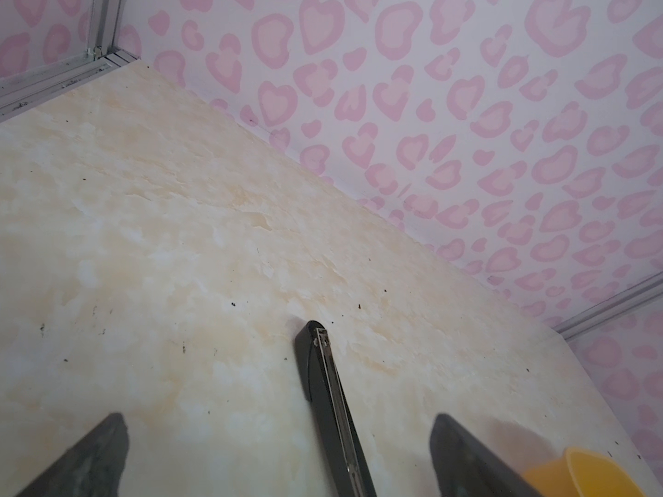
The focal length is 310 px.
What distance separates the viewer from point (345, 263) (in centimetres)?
46.8

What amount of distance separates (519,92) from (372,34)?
0.27 meters

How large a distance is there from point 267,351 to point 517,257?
0.70 meters

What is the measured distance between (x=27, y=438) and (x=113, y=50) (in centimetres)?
57.0

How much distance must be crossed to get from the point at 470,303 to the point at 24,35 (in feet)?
2.65

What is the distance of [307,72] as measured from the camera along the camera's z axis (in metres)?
0.54

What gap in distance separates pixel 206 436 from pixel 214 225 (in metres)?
0.21

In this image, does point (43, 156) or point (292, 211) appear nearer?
point (43, 156)

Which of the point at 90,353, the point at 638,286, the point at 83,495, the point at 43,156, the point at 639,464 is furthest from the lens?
the point at 638,286

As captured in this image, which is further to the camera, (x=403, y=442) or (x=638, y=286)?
(x=638, y=286)

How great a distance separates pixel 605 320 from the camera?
0.89 meters

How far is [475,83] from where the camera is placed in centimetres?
57.8

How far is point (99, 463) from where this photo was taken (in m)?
0.07

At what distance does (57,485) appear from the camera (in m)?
0.06

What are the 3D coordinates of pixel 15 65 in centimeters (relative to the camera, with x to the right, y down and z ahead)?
(-40.0, -21.9, 33.1)

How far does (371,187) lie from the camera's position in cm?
67.1

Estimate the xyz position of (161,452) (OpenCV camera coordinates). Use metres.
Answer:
(-0.109, 0.123, 0.180)

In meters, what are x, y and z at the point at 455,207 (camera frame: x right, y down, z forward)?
(0.250, -0.080, 0.711)

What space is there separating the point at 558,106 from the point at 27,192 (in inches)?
30.06

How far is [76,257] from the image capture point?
8.48 inches

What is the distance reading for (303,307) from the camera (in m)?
0.35

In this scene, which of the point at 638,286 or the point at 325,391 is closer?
the point at 325,391

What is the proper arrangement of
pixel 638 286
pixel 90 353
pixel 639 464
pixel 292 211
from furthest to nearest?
pixel 638 286
pixel 639 464
pixel 292 211
pixel 90 353
